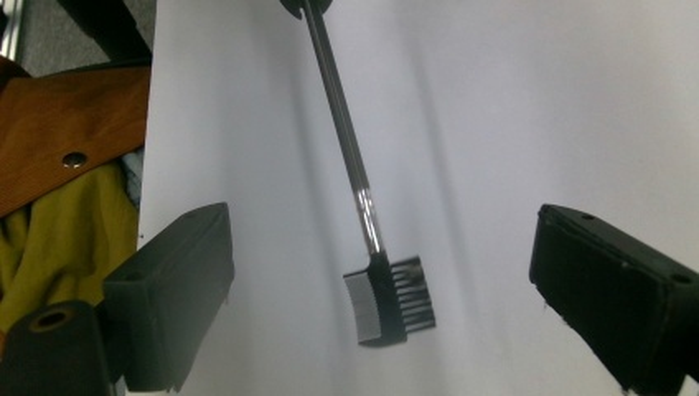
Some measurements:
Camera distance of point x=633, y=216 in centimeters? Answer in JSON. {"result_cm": 18.1}
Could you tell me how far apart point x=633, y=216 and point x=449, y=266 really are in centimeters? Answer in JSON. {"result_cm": 9.8}
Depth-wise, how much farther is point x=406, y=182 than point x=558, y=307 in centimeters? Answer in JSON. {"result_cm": 10.5}
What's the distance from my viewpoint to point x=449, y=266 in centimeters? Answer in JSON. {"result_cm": 18.1}
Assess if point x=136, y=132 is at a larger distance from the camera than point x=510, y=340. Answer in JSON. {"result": true}
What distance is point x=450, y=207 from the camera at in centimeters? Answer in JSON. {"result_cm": 18.8}
